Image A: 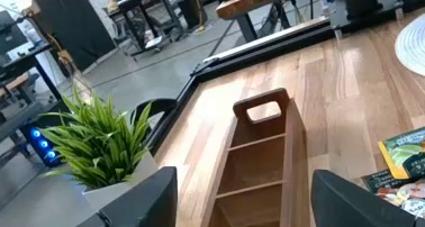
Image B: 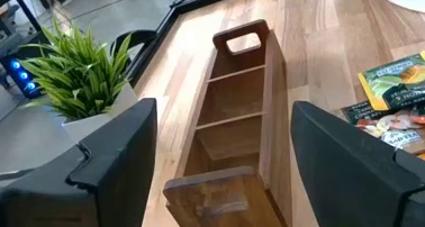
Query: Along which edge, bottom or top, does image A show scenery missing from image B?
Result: top
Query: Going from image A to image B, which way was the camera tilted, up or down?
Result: down
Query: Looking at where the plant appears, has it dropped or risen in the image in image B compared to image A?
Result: risen
